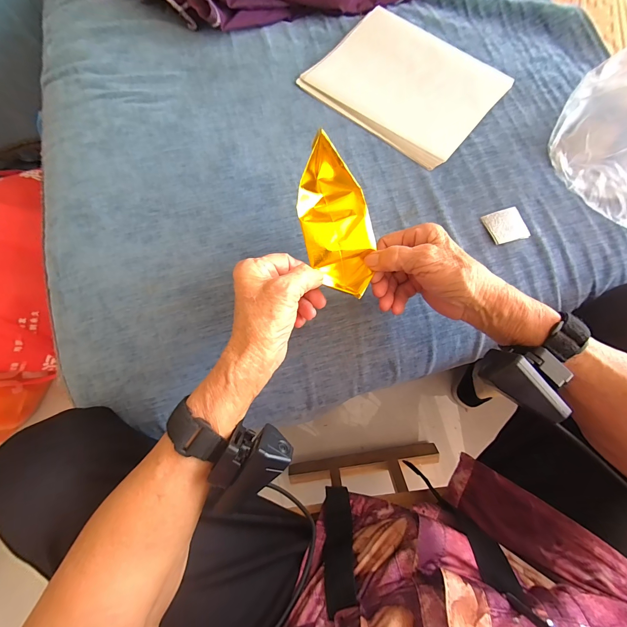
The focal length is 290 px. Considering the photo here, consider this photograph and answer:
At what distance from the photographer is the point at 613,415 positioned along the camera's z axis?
231 millimetres

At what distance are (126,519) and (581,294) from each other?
49.7cm

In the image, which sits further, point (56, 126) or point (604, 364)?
point (56, 126)

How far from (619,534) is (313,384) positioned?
0.38m

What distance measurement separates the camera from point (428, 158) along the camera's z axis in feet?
1.27

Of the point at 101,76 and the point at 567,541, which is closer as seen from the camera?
the point at 567,541

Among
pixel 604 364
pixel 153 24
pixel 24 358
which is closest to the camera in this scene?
pixel 604 364

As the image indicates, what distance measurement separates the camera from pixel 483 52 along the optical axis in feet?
1.46

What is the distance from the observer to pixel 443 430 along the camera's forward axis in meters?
0.68

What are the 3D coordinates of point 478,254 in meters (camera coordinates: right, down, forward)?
(0.200, -0.071, 0.346)

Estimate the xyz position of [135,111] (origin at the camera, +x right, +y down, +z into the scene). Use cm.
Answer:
(-25.8, -29.2, 42.5)

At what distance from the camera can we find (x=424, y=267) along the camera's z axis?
0.25 m

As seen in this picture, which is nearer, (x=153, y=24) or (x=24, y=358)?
(x=153, y=24)

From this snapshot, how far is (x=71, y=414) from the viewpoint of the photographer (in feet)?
0.90

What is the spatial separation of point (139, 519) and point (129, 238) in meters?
0.32

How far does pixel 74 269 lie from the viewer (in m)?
0.37

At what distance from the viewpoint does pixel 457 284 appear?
0.24m

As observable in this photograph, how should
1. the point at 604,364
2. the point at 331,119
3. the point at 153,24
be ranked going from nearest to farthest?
the point at 604,364 < the point at 331,119 < the point at 153,24

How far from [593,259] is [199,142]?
1.734 ft

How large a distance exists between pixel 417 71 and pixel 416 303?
14.18 inches

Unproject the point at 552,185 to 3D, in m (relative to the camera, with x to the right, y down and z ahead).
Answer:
(0.308, -0.165, 0.369)

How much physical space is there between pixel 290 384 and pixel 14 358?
0.58m

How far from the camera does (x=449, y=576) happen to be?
0.625 feet
